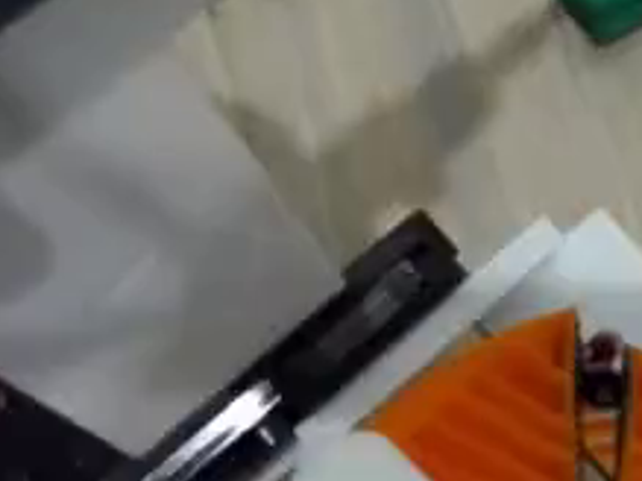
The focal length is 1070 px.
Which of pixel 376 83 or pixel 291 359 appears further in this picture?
pixel 376 83

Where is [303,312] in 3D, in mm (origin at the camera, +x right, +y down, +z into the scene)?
(-3, 15, 231)

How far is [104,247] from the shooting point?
0.188 meters

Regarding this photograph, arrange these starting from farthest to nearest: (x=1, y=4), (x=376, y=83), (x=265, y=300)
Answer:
(x=376, y=83)
(x=265, y=300)
(x=1, y=4)

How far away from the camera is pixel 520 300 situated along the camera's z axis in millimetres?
240

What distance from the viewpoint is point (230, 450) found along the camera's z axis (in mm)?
243

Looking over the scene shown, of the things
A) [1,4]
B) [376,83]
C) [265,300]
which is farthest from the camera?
[376,83]

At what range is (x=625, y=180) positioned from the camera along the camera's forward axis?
416 mm

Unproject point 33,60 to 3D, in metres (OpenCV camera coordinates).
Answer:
(-0.038, -0.025, 0.159)

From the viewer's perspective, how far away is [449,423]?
16.7 cm

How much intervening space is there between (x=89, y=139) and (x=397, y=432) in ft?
0.210

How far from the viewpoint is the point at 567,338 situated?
18.0 cm

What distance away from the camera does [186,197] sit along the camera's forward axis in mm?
193

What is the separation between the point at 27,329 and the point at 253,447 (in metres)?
0.072

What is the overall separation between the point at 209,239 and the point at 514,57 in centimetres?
25.4

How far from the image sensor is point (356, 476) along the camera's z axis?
15.5 centimetres

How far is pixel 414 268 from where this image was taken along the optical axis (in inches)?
9.25

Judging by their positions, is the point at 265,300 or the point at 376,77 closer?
the point at 265,300

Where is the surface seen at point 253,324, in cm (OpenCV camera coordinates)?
(-1.3, 1.7, 22.3)

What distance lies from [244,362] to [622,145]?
0.785 feet

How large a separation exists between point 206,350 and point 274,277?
1.9cm

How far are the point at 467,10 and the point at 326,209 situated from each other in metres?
0.097
